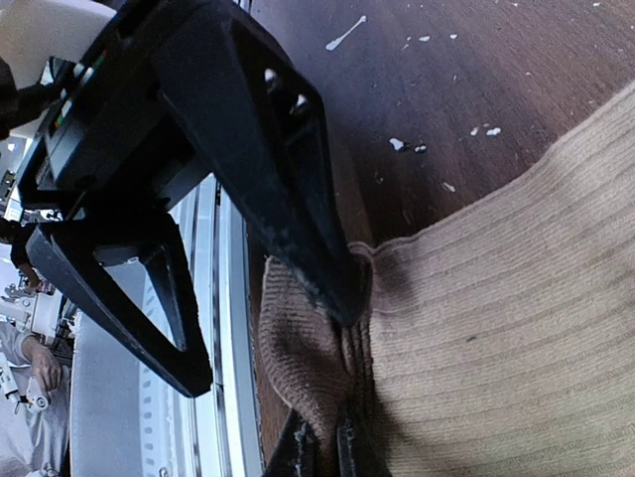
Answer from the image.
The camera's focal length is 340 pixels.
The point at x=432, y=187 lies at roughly 9.9 cm from the camera.
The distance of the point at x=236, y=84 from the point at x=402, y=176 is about 6.5 cm.
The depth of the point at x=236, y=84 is 6.1 cm.
